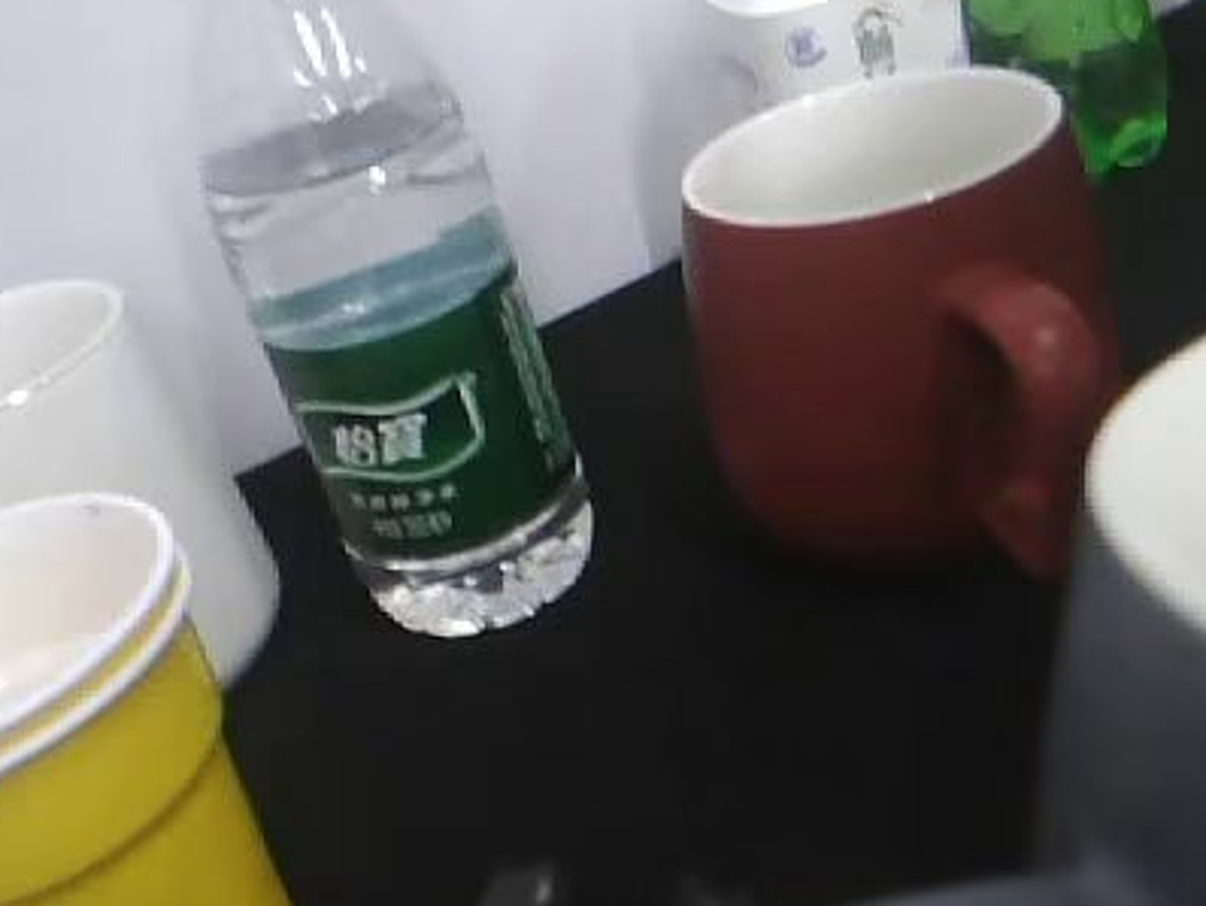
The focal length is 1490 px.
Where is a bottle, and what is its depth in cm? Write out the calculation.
Location: (353, 210)
Opposite edges: (246, 296), (499, 212)
Size in the image = √((499 - 246)² + (296 - 212)²) = 267 px
Physical size ≈ 5.4 cm
Distance = focal length · physical size / size in the image = 1490 · 5.4 / 267 = 30.1 cm
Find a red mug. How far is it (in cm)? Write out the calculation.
Location: (904, 328)
Opposite edges: (701, 364), (1109, 306)
Size in the image = √((1109 - 701)² + (364 - 306)²) = 412 px
Physical size ≈ 7.9 cm
Distance = focal length · physical size / size in the image = 1490 · 7.9 / 412 = 28.6 cm
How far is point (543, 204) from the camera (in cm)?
46.2
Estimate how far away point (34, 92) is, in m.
0.378
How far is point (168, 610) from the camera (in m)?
0.223
